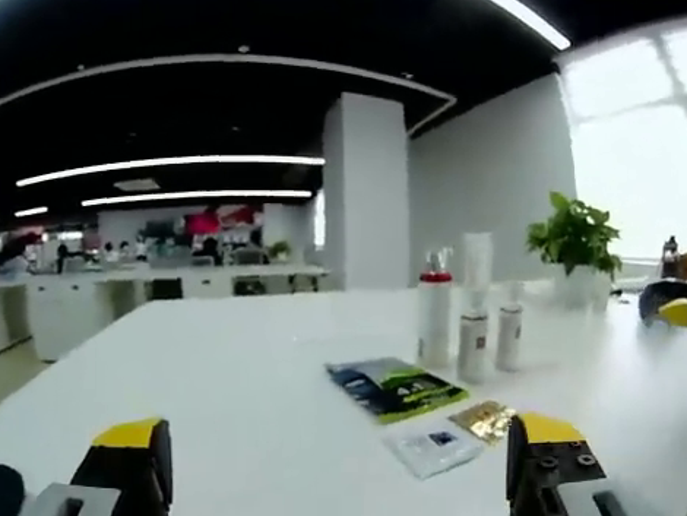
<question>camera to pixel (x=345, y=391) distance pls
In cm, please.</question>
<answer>32.9 cm</answer>
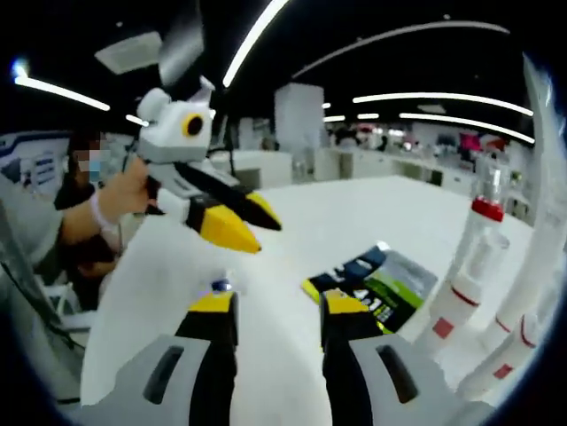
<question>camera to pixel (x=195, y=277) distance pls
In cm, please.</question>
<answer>22.0 cm</answer>
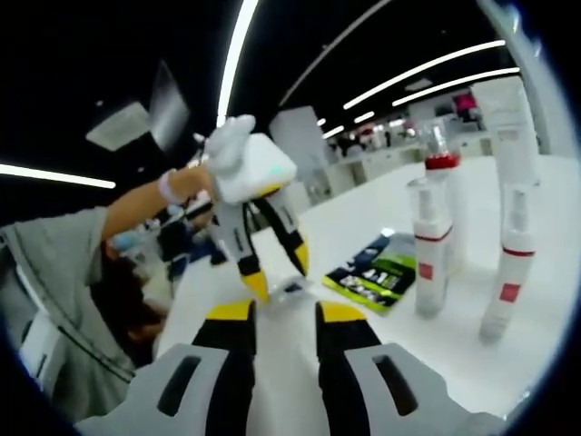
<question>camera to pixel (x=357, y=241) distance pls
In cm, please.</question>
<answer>32.8 cm</answer>
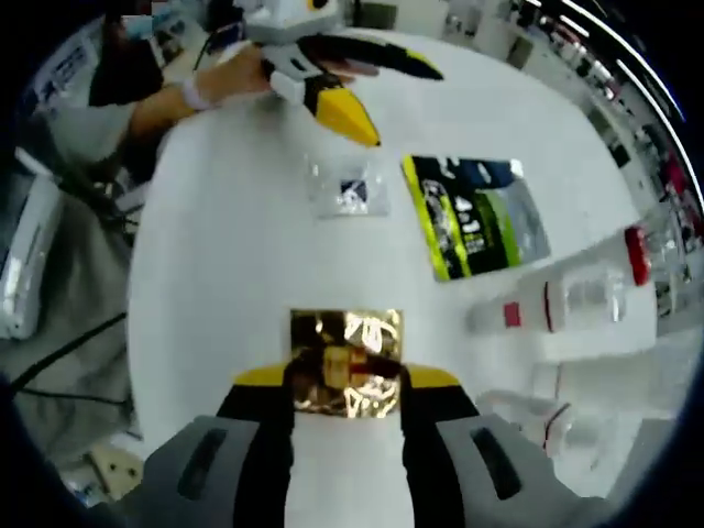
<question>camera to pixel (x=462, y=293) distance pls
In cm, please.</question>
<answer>16.9 cm</answer>
